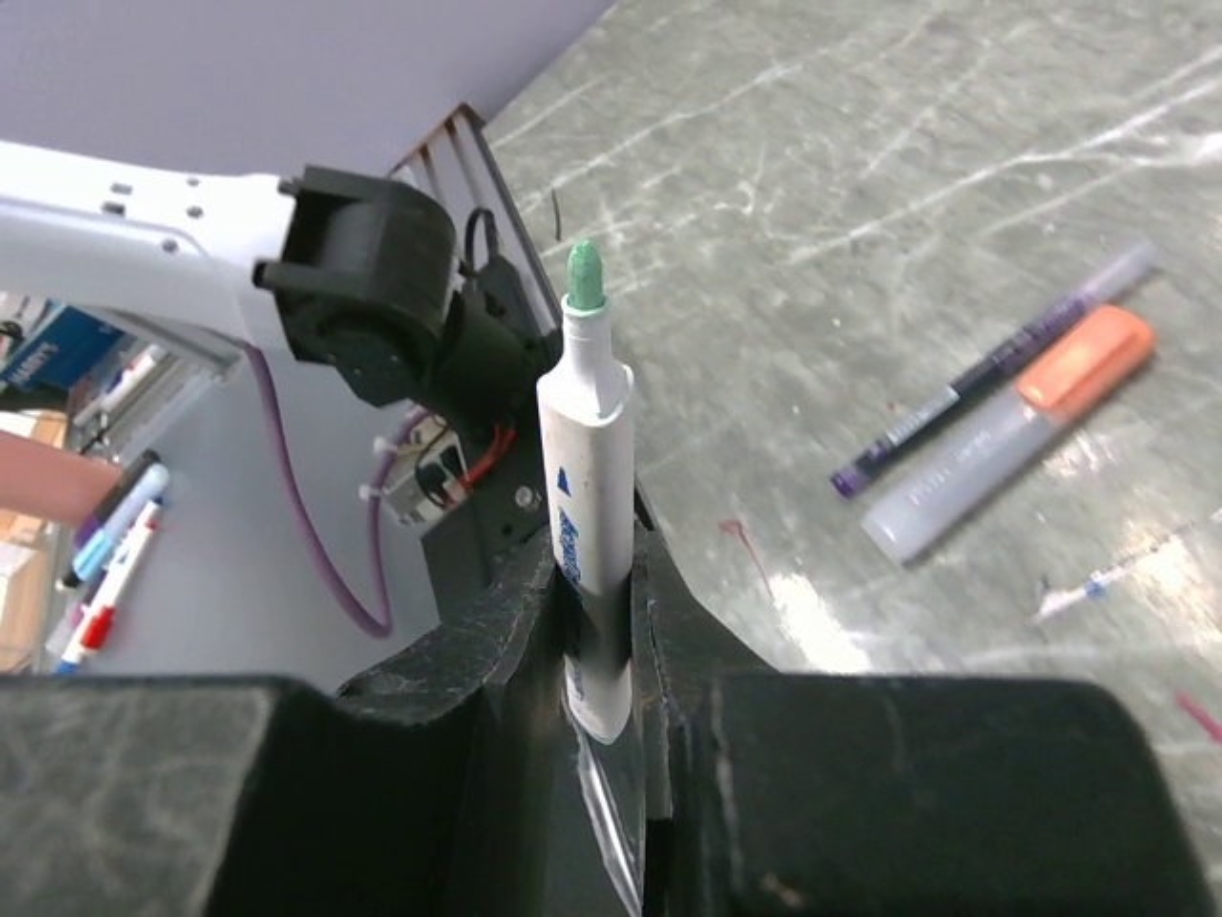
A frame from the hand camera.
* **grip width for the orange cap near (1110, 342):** 24 millimeters
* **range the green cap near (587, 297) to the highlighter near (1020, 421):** 227 millimeters
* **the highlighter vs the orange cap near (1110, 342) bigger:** the highlighter
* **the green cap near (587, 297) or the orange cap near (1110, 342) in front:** the green cap
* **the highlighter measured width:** 24 millimeters
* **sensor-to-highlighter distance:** 264 millimeters
